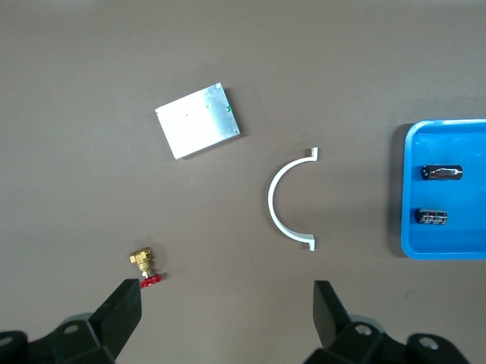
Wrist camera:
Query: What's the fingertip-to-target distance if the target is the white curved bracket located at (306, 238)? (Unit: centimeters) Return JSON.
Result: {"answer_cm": 42.9}
